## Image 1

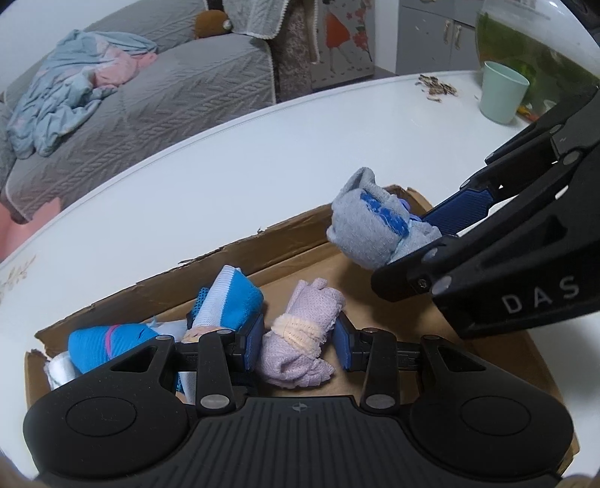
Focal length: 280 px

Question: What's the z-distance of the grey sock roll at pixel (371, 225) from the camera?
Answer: 4.7 inches.

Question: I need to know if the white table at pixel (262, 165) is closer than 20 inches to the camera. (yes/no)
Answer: Yes.

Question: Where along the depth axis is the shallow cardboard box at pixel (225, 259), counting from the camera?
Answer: 6.6 inches.

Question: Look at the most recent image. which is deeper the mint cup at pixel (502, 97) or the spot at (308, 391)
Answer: The mint cup at pixel (502, 97).

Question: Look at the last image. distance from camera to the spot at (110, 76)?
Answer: 28.3 inches.

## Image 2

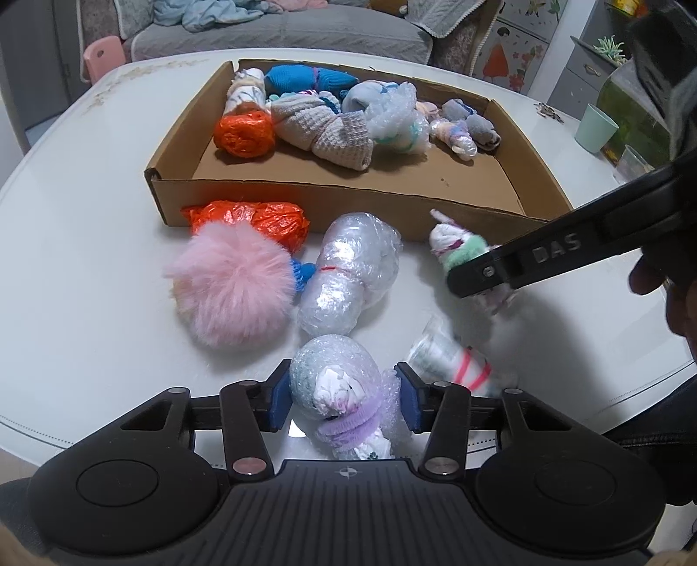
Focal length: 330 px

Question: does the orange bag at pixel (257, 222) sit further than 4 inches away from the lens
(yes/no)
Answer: Yes.

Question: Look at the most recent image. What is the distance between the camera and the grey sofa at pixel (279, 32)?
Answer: 31.8 inches.

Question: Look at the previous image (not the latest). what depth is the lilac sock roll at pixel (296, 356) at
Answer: 5.4 inches.

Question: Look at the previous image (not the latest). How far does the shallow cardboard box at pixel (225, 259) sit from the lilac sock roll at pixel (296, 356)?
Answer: 2.8 inches.

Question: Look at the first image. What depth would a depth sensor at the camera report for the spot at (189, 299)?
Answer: 6.9 inches.

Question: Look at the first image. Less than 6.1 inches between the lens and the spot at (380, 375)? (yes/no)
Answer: Yes.

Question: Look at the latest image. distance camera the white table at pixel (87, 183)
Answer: 8.6 inches.

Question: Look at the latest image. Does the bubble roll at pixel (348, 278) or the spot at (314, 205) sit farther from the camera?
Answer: The spot at (314, 205).

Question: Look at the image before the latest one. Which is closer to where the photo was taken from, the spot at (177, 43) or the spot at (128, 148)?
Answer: The spot at (128, 148).

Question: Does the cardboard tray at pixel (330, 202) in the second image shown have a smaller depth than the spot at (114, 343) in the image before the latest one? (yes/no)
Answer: No.

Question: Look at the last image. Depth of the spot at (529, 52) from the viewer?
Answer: 40.8 inches.

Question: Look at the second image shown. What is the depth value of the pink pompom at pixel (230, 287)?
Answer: 5.4 inches.

